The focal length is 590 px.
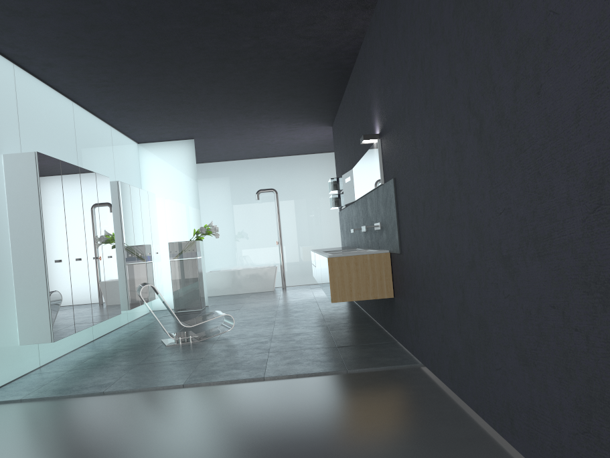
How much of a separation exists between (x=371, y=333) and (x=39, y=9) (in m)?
5.31

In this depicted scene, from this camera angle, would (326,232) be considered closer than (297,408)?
No

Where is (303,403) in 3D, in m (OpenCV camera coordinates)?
(-0.01, 1.40, 4.73)

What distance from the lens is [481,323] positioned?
377 centimetres

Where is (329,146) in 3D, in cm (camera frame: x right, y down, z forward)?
(68, -224, 1633)

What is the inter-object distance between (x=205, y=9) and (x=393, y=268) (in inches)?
138

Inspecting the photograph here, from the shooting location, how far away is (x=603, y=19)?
211cm

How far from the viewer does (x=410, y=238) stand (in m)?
5.77

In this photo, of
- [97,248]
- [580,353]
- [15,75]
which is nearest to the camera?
[580,353]

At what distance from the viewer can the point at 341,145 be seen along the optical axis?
1176cm

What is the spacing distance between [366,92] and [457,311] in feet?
14.0

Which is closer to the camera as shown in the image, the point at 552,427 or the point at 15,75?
the point at 552,427

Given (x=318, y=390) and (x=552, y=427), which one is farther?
(x=318, y=390)

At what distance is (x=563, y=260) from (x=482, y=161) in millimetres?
1082

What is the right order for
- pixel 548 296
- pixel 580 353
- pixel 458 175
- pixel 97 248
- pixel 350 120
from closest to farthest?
pixel 580 353 → pixel 548 296 → pixel 458 175 → pixel 97 248 → pixel 350 120

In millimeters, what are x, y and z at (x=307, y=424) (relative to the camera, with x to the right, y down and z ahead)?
(19, 1385, 4178)

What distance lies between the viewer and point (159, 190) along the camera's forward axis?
13.3 meters

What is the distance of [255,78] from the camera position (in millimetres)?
8992

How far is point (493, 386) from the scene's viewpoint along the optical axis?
3.63 metres

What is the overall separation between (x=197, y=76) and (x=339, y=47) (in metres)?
2.16

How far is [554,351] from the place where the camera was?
8.91 feet

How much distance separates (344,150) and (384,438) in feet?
26.1

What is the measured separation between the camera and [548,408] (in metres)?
2.84
